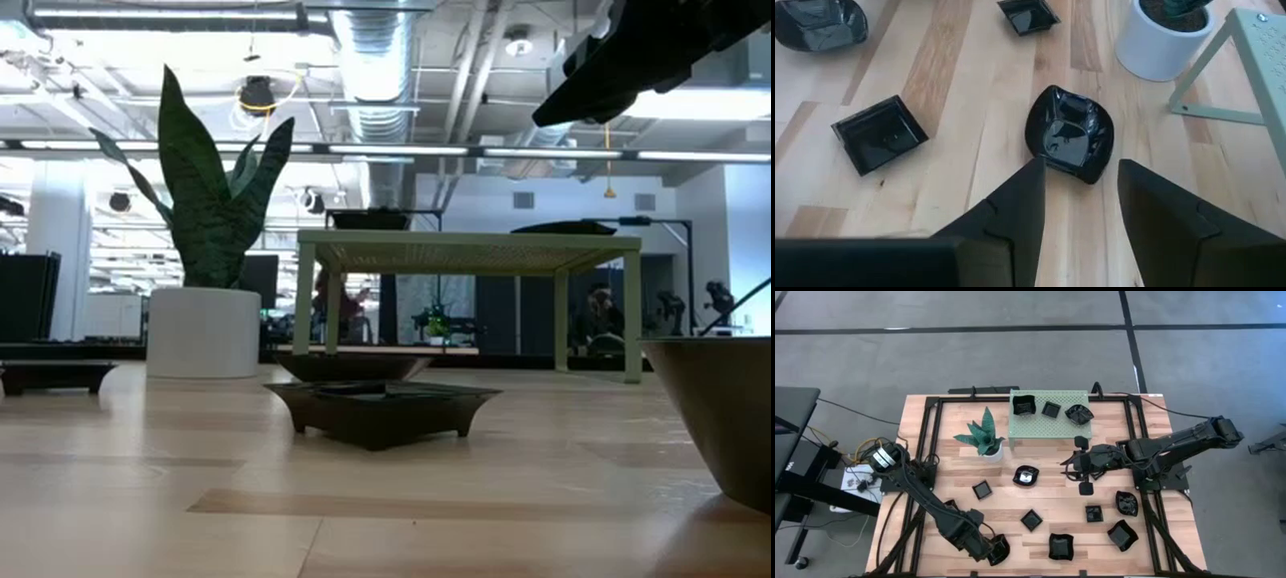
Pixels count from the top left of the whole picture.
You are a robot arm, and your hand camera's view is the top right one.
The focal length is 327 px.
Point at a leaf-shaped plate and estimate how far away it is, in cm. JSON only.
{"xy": [1071, 134], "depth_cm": 31.4}
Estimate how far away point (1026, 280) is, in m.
0.073
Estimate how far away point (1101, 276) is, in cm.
26.6
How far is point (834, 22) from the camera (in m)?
0.360
